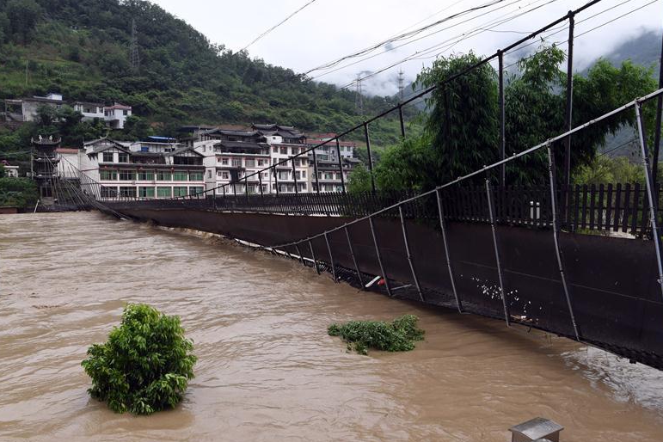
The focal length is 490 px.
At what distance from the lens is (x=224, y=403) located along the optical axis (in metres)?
5.55

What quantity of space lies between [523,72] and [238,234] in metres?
13.7

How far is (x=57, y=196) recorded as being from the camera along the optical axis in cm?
5076

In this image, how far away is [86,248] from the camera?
73.2 feet

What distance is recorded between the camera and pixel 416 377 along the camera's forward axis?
6.19 m

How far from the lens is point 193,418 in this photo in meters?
5.16

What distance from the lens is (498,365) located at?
6.52m

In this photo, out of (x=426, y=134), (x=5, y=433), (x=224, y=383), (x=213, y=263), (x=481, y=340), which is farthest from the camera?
(x=213, y=263)

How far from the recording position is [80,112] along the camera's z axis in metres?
62.5

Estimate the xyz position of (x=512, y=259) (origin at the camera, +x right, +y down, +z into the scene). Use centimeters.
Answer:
(265, 57, 715)

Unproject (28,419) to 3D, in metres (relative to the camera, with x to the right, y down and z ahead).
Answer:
(-3.33, 2.18, 5.28)

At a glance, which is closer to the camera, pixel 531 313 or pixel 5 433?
pixel 5 433

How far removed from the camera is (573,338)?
6.09 meters

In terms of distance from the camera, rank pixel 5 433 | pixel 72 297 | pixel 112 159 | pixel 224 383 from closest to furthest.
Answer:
pixel 5 433 → pixel 224 383 → pixel 72 297 → pixel 112 159

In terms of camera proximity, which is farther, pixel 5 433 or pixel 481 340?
pixel 481 340

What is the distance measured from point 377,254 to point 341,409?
215 inches

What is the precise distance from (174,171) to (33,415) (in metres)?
47.9

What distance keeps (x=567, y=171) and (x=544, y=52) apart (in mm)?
4363

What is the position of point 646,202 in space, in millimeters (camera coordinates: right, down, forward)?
(3362, -196, 5218)

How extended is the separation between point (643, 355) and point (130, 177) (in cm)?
5054

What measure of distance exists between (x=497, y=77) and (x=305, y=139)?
5361 centimetres

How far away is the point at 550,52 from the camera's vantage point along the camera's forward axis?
9.48 meters

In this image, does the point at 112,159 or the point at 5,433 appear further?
the point at 112,159
